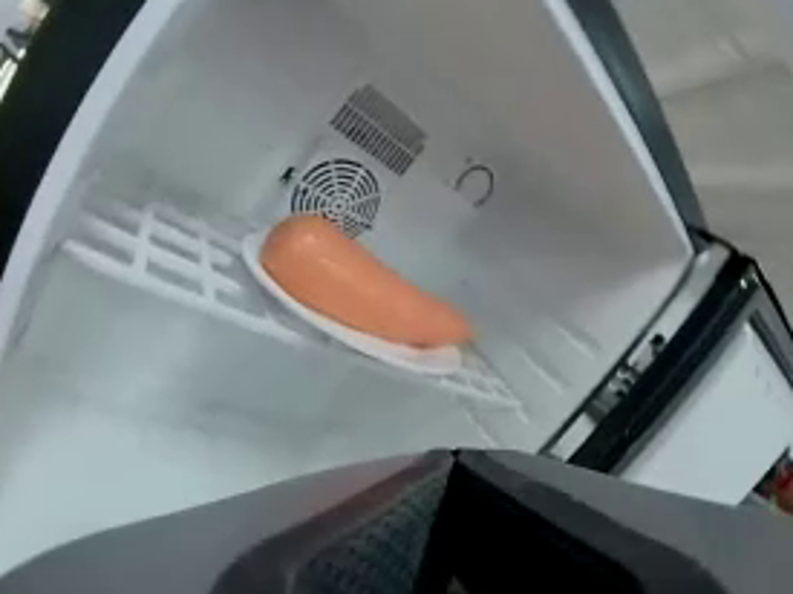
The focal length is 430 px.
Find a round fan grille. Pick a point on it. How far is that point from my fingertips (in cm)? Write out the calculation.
Where the fingertips would meet: pixel (481, 435), depth ≈ 11.0 cm
Round fan grille: pixel (341, 191), depth ≈ 36.5 cm
Forward = object depth − fingertip depth = 36.5 − 11.0 = 25.5 cm
Right of the fingertips ≈ -10.2 cm
Down from the fingertips ≈ -9.1 cm
Straight-line distance = √(forward² + right² + down²) = √(25.5² + (-10.2)² + (-9.1)²) = 28.9 cm
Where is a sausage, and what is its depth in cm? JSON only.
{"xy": [315, 263], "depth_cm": 22.8}
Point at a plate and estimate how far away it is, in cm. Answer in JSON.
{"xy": [419, 358], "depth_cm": 28.1}
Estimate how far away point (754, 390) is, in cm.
37.9
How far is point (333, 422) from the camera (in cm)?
48.8
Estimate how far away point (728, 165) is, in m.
3.63
